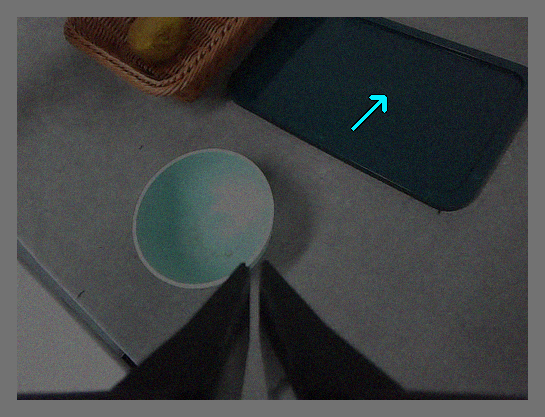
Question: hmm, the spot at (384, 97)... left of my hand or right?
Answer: Right

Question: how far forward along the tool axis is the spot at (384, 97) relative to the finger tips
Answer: 30.6 cm

